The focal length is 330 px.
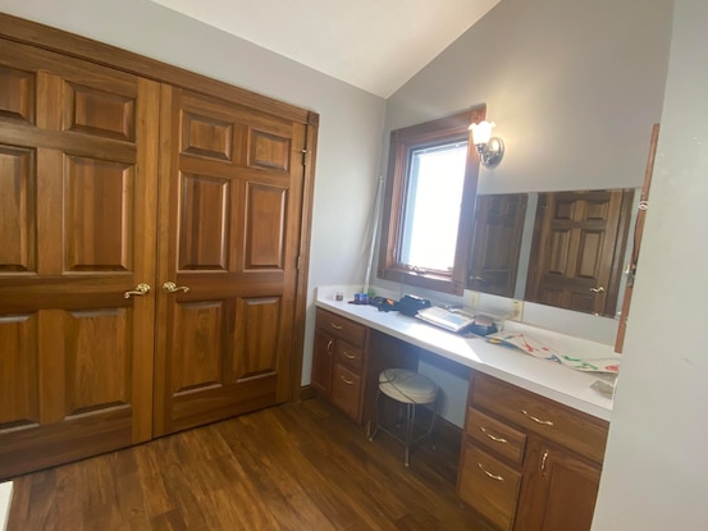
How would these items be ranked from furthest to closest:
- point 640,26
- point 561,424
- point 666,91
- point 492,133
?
point 492,133 → point 640,26 → point 561,424 → point 666,91

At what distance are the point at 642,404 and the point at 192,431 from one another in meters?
2.22

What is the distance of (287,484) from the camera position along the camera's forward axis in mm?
1694

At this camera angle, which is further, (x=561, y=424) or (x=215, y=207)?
(x=215, y=207)

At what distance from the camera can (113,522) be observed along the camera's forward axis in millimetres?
1352

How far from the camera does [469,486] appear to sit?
1600 millimetres

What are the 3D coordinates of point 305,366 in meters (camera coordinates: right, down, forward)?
(-0.39, 0.80, 2.56)

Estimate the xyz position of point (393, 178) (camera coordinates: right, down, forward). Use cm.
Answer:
(31, -70, 269)

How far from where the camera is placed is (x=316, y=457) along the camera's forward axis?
1921 millimetres

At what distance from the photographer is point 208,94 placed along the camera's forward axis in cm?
188

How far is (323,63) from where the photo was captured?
7.50 feet

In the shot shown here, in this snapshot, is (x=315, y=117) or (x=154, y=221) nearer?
(x=154, y=221)

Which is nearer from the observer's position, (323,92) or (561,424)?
(561,424)

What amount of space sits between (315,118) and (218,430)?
87.6 inches

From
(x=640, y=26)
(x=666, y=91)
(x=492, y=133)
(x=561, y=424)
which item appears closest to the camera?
(x=666, y=91)

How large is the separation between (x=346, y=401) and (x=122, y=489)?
1.32m

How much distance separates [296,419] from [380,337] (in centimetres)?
86

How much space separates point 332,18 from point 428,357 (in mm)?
2298

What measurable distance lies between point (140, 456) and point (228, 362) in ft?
2.21

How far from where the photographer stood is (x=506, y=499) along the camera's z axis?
57.5 inches

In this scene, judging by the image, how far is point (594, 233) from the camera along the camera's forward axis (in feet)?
5.67

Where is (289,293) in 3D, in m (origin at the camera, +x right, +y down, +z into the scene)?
(-0.48, 0.21, 2.39)

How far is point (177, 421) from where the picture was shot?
1969mm
